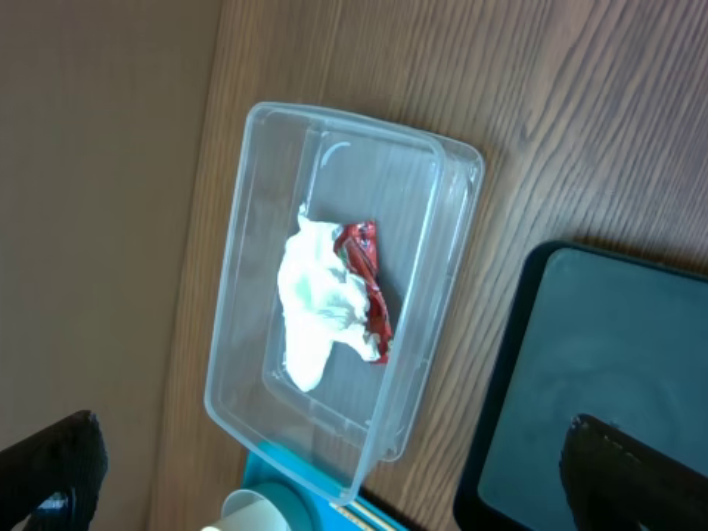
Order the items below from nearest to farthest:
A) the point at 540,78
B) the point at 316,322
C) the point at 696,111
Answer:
the point at 696,111 < the point at 540,78 < the point at 316,322

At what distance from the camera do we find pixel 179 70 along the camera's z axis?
0.539 metres

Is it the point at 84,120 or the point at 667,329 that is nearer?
the point at 667,329

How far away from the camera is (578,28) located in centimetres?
36.5

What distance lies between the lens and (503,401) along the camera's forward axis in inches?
16.70

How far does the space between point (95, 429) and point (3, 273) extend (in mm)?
464

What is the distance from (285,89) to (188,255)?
25.8 cm

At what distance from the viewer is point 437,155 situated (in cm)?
33.5

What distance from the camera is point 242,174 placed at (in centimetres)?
42.7

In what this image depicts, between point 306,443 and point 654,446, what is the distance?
0.345m

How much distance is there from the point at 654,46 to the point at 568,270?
0.554 ft

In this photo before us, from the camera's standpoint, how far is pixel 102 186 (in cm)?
50.7

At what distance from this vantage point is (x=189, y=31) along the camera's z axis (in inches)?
21.02

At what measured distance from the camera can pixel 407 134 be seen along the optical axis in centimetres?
33.5

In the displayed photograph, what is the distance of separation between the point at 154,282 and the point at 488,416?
43.4 centimetres

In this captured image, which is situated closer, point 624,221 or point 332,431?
point 624,221

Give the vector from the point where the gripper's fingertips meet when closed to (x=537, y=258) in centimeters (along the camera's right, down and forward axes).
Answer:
(15.4, -4.0, 30.1)

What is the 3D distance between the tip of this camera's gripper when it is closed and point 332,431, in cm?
46.1

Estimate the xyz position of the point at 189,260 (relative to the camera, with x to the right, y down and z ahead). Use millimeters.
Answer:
(-219, -7, 627)

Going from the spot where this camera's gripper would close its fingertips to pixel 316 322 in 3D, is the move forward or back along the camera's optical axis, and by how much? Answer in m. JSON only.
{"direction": "forward", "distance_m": 0.347}

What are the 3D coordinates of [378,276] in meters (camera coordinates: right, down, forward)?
(0.023, 0.011, 0.474)

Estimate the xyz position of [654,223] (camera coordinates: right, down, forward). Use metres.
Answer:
(0.218, -0.031, 0.356)

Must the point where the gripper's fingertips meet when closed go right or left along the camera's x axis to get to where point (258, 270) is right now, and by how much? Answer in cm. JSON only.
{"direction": "left", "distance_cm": 9.4}

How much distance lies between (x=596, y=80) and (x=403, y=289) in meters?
0.233

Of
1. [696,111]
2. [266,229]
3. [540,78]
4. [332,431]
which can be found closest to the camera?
[696,111]

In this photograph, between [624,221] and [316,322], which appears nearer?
[624,221]

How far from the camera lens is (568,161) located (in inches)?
14.96
